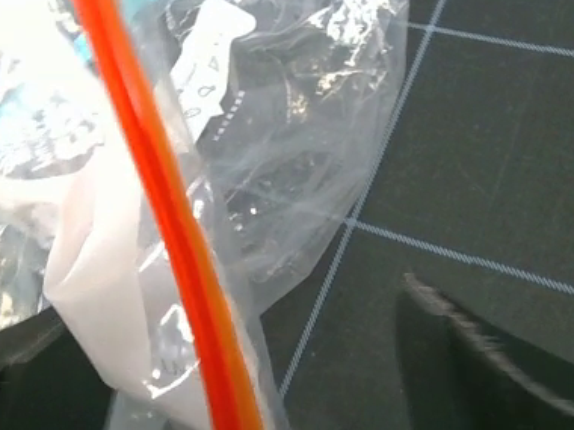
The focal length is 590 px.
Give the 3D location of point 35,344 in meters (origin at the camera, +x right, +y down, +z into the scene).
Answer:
(-0.041, 0.021, 0.095)

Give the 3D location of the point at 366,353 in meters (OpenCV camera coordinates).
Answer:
(0.033, 0.057, 0.245)

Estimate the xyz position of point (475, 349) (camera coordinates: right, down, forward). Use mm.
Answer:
(31, 22, 99)

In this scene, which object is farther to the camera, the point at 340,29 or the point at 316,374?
the point at 340,29

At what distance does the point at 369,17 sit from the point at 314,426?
0.621 ft

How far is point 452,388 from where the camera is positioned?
0.358 feet

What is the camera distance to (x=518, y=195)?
0.254 meters

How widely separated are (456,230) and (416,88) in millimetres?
74

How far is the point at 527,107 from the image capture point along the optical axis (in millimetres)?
267

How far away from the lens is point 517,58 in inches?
10.93

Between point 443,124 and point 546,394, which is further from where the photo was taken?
point 443,124

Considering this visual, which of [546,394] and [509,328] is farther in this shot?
[509,328]

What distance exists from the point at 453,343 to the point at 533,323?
5.67 inches

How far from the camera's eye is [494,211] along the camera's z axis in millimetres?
254

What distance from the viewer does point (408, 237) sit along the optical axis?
259 mm

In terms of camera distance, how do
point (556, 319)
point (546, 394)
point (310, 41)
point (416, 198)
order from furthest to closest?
point (310, 41) → point (416, 198) → point (556, 319) → point (546, 394)

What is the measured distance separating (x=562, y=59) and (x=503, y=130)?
44 millimetres

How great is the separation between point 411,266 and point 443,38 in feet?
0.381

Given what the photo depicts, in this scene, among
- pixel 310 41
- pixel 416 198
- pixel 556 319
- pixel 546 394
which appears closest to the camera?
pixel 546 394

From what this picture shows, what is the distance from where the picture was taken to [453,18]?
293 mm

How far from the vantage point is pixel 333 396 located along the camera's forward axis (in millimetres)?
242

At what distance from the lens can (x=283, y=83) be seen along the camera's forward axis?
0.919 feet

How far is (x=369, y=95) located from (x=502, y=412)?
0.216 metres
